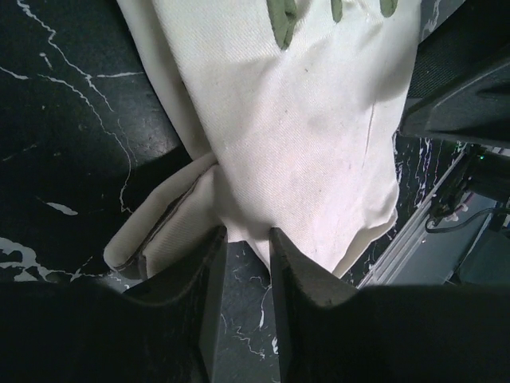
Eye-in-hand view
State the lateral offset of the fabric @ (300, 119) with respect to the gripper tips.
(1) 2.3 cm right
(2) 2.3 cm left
(1)

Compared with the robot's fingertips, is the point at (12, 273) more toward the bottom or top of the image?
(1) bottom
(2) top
(1)

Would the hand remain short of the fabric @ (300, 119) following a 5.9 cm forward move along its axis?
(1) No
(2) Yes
(1)

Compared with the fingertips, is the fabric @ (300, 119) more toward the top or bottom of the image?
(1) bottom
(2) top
(2)

